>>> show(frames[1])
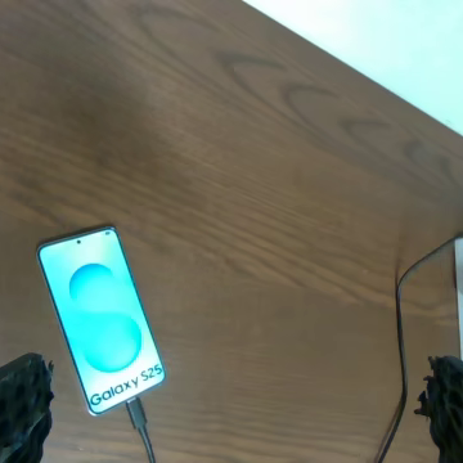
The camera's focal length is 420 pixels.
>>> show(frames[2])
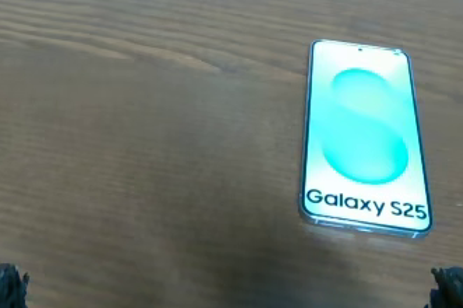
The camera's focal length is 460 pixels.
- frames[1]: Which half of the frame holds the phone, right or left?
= left
